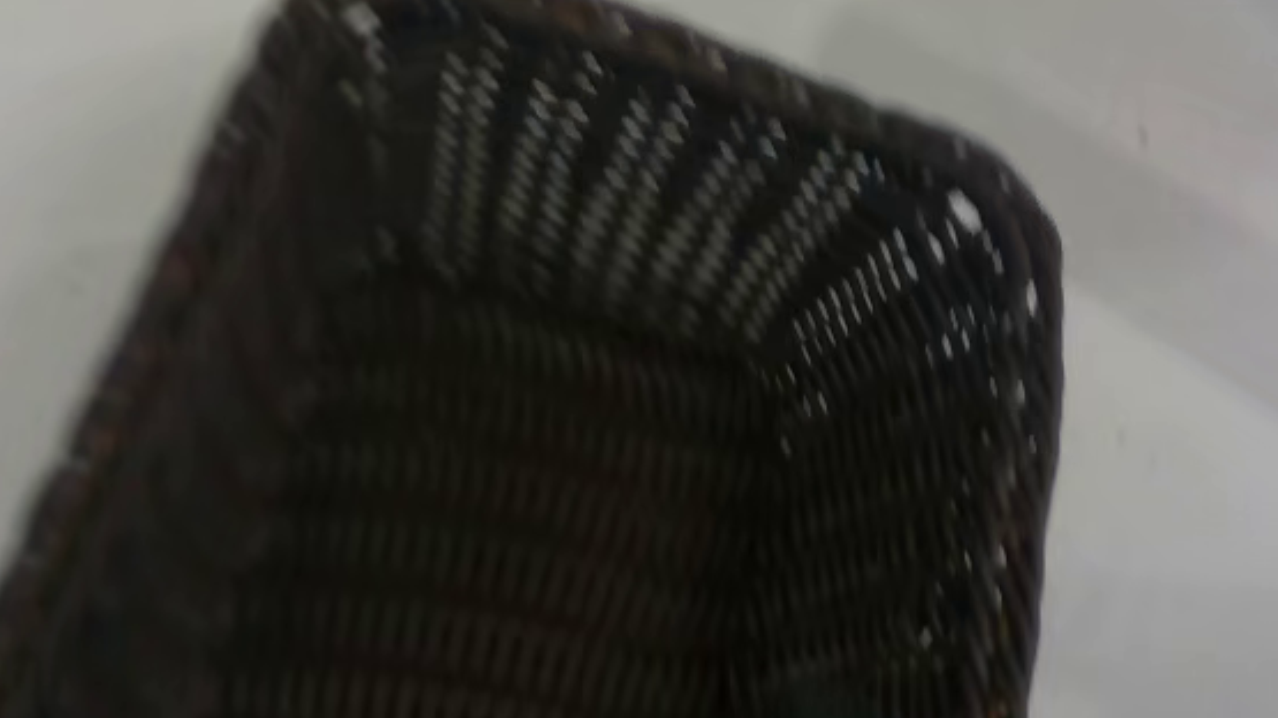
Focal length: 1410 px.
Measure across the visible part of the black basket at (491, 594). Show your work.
Real span: about 20.6 cm
Opposite edges: (55, 469), (1040, 569)
Span in the image = sqrt((1040 - 55)^2 + (569 - 469)^2) = 990 px
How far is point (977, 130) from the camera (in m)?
0.51
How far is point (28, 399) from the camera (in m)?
0.40
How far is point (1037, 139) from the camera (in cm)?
51.3
